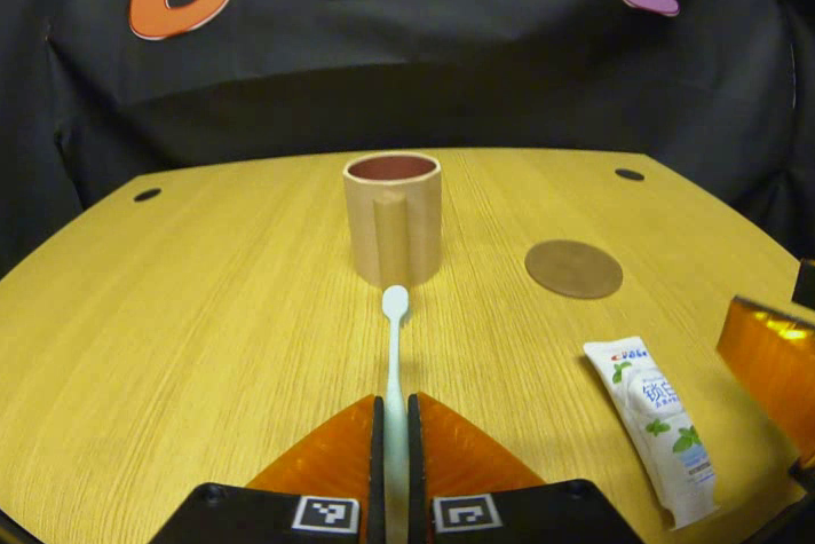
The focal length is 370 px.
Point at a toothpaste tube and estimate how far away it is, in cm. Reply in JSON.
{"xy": [654, 412], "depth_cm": 13.3}
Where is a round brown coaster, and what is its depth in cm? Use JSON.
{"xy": [567, 263], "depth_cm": 28.9}
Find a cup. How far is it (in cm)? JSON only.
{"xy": [404, 183], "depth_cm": 22.6}
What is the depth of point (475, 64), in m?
0.52
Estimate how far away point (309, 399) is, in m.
0.19
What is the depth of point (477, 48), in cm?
50.4
